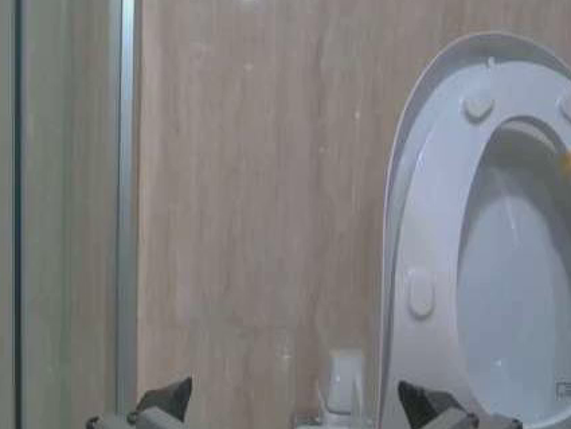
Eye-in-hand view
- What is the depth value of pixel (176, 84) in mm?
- 833 mm
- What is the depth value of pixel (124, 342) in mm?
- 743 mm
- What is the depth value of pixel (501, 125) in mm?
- 576 mm
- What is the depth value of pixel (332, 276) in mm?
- 856 mm
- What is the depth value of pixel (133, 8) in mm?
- 802 mm
